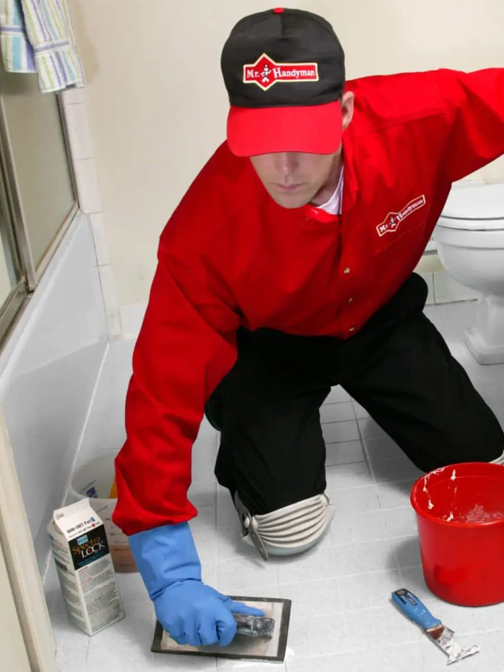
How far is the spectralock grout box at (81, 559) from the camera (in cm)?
151.8
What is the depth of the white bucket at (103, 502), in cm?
178.1
